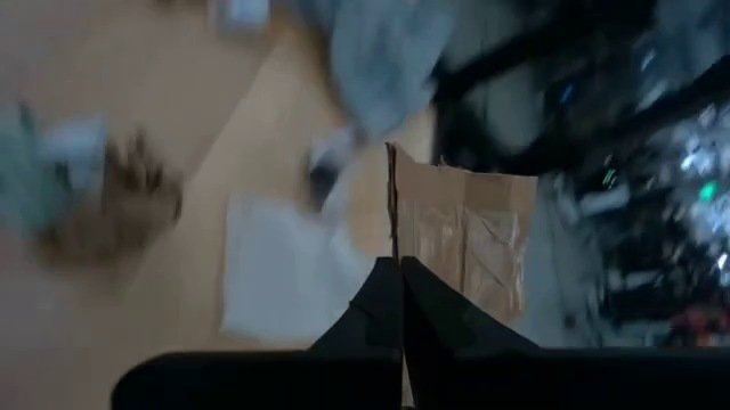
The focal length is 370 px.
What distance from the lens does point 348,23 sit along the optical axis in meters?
0.353

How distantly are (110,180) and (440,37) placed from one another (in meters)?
0.419

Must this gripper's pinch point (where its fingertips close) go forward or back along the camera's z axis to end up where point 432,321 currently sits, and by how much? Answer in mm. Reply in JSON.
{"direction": "back", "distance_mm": 41}

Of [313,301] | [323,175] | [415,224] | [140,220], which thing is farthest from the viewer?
[323,175]

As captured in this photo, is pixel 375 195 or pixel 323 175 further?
pixel 375 195

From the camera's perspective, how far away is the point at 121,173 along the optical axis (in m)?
0.181

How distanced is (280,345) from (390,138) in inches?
10.77

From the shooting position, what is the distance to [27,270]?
0.528 ft

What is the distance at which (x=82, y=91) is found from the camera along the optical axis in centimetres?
19.6

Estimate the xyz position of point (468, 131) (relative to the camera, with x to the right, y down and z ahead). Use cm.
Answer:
(17.3, -13.2, 63.4)

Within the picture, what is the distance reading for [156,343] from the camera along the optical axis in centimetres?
19.2

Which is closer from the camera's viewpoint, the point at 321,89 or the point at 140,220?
the point at 140,220

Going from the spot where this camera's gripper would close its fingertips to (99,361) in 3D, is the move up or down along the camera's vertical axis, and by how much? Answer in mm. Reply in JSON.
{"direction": "down", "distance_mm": 53}

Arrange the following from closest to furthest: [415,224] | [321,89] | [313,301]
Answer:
[415,224], [313,301], [321,89]

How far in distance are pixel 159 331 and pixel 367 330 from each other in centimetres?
17.8

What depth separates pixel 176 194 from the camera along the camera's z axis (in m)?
0.193

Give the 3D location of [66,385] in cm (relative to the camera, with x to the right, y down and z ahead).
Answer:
(-13.3, 7.8, 16.1)

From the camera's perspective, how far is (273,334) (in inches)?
9.73

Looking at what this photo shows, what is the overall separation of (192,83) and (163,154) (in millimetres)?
59

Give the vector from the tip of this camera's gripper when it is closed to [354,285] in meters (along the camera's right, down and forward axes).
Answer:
(-0.022, 0.048, 0.211)

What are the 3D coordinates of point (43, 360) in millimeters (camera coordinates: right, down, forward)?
(-140, 66, 158)

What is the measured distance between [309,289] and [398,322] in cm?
22.4

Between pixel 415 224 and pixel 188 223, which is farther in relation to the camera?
pixel 188 223

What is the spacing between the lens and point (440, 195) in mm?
146

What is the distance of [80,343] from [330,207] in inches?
7.69

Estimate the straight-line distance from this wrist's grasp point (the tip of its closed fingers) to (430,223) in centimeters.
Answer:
3.7

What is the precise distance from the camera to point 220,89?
26.7 centimetres
